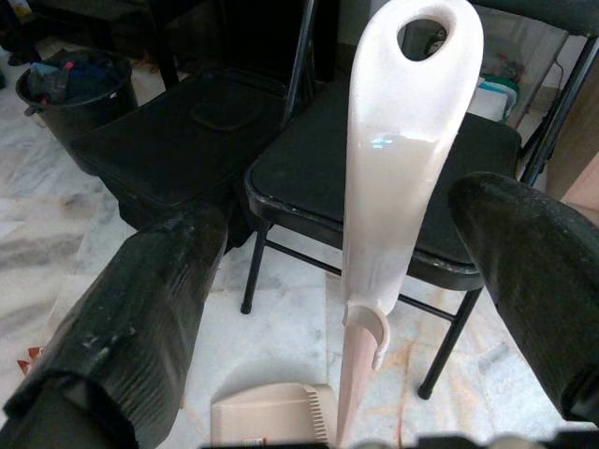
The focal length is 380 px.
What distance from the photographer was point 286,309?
0.858 meters

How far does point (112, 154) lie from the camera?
827 mm

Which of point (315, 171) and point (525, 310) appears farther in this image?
point (315, 171)

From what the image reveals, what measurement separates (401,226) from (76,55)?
3.910ft

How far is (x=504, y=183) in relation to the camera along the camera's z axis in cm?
8.7

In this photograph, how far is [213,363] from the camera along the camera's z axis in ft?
2.571

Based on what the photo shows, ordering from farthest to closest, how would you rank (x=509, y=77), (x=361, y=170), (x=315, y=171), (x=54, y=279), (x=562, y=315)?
(x=509, y=77), (x=54, y=279), (x=315, y=171), (x=361, y=170), (x=562, y=315)

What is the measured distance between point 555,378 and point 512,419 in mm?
825

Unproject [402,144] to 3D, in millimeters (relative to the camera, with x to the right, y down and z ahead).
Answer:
(23, -18, 88)

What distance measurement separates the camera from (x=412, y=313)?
0.831 m

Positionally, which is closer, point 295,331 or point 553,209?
point 553,209

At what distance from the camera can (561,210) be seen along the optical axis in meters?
0.074

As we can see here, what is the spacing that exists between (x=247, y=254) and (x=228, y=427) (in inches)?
15.28

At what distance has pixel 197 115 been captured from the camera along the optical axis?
92.6 cm

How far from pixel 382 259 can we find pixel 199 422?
73.5 cm

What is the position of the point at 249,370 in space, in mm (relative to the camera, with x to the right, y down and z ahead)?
(-107, 304, 773)

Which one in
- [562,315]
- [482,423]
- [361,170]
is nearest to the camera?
[562,315]

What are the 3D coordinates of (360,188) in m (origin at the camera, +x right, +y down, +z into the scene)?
(0.015, -0.008, 0.095)

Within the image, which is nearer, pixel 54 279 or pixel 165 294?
pixel 165 294

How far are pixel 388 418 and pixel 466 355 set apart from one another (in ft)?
0.711

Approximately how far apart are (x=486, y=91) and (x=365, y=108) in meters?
1.027

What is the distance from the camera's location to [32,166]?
1.146 meters

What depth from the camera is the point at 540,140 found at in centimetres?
54.6
